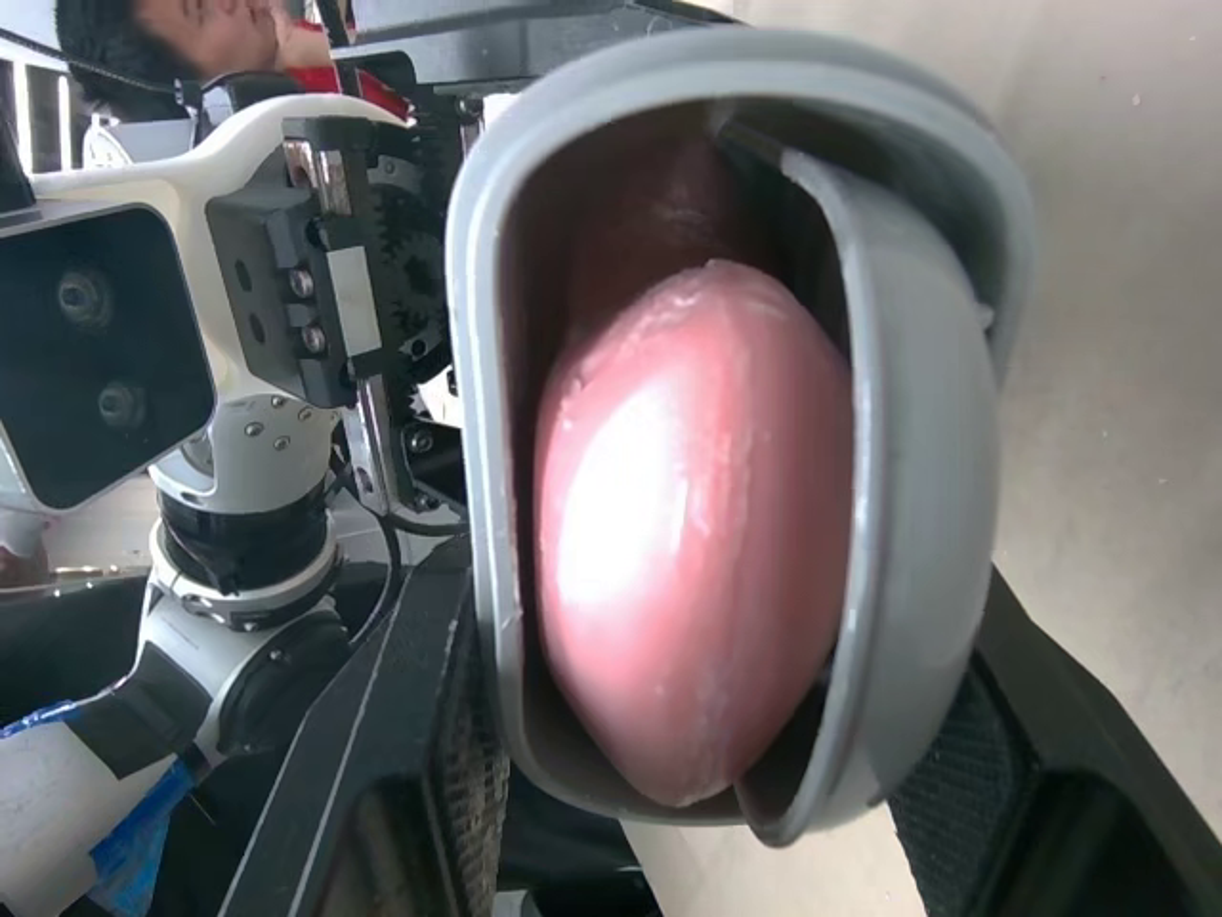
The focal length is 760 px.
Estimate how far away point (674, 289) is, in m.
0.061
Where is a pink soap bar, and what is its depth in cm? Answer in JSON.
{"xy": [694, 449], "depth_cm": 5.4}
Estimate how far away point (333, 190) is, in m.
0.131
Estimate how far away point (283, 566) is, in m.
0.296
